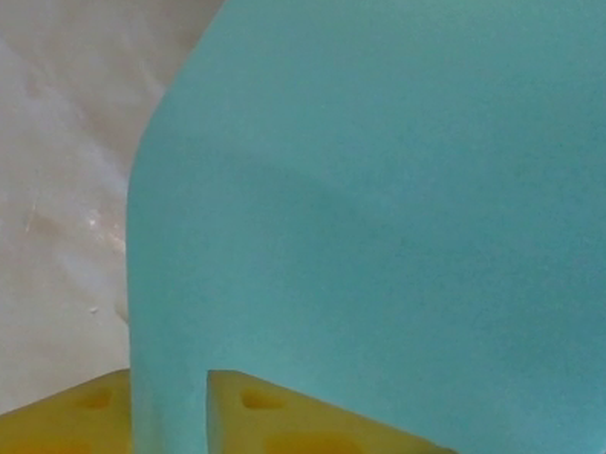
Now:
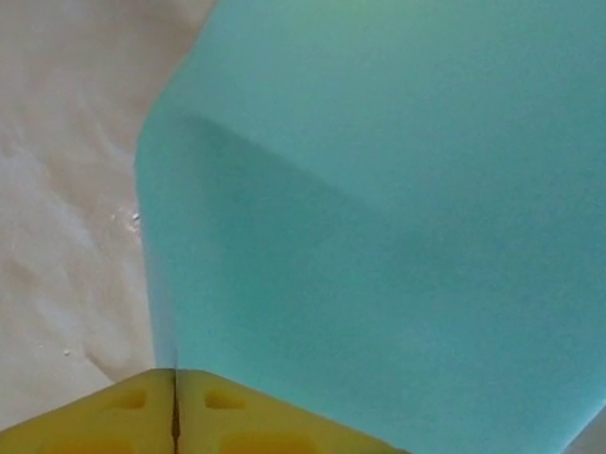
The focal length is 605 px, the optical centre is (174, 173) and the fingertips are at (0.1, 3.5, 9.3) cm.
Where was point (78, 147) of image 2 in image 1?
[117, 87]
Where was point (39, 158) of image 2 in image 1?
[70, 99]
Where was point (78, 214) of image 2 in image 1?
[114, 159]
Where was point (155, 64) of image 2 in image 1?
out of view
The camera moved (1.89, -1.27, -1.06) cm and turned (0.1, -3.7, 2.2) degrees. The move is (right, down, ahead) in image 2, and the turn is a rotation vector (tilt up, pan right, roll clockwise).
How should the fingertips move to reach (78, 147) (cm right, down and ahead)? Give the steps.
Match in image 1: (117, 87)
Lens distortion: small
With the camera's turn undone = (117, 87) rotated by (-0.1, 3.7, -2.2) degrees = (153, 90)
Parallax in x = 153 - 78 = 75 px
Pixels from centre = 153 - 174 = -21 px
Depth = (focal length * move right - pixels from centre * move ahead) / parallax = (605 * 1.89 - (-21) * (-1.06)) / 75 = (1143.45 - 22.26) / 75 = 1121.19 / 75 = 14.9 cm
Right of the camera = (x - centre x) * depth / focal length = (78 - 174) * 14.9 / 605 = -2.4 cm
Down from the camera = (y - centre y) * depth / focal length = (147 - 173) * 14.9 / 605 = -0.6 cm
From the fingertips = (right, down, depth) - fingertips = (-2.4, -0.6, 14.9) - (0.1, 3.5, 9.3) = (-2.5, -4.1, 5.6) cm
Would the fingertips close on that exact spot? no
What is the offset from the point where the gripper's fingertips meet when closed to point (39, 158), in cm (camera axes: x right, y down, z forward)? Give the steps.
Match in image 1: (70, 99)
Lens distortion: small
With the camera's turn undone = (70, 99) rotated by (-0.1, 3.7, -2.2) degrees = (107, 104)
Parallax in x = 107 - 39 = 68 px
Pixels from centre = 107 - 174 = -67 px
Depth = (focal length * move right - pixels from centre * move ahead) / parallax = (605 * 1.89 - (-67) * (-1.06)) / 68 = (1143.45 - 71.02) / 68 = 1072.43 / 68 = 15.8 cm
Right of the camera = (x - centre x) * depth / focal length = (39 - 174) * 15.8 / 605 = -3.5 cm
Down from the camera = (y - centre y) * depth / focal length = (158 - 173) * 15.8 / 605 = -0.4 cm
From the fingertips = (right, down, depth) - fingertips = (-3.5, -0.4, 15.8) - (0.1, 3.5, 9.3) = (-3.6, -3.9, 6.5) cm
Would the fingertips close on that exact spot? no
